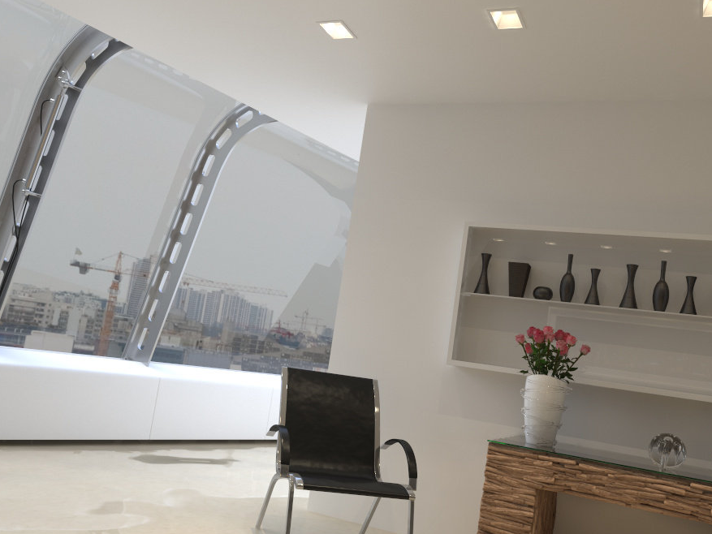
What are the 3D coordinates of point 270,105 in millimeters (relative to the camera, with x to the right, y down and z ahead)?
(-663, -1253, 5600)

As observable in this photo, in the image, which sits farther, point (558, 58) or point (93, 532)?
point (558, 58)

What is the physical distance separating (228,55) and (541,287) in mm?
2505

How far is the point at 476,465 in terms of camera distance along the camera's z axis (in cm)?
450

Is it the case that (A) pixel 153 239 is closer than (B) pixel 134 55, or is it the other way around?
(B) pixel 134 55

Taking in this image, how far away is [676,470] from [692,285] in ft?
3.44

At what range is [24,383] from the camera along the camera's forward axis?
5649mm

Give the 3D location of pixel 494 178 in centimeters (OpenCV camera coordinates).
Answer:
(92, -59, 478)

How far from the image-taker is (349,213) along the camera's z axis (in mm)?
8679

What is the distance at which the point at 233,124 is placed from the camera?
670 cm

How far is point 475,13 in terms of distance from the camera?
12.2 feet

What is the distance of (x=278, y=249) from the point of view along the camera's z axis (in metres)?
8.01

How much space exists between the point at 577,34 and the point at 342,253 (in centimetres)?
534

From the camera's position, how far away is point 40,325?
6.22 meters

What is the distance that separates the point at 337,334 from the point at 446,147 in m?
1.50

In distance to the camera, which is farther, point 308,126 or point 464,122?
point 308,126

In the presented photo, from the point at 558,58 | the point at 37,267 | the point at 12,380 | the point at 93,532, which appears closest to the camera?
the point at 93,532

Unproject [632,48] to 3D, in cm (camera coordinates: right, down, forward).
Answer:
(147, -116, 384)

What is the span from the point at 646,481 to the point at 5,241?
4.78 m

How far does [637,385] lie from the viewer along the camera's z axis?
13.3 feet

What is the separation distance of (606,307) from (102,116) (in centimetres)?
428

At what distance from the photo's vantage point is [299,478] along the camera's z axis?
3581 mm

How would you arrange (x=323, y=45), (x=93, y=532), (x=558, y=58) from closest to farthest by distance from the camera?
(x=93, y=532), (x=558, y=58), (x=323, y=45)
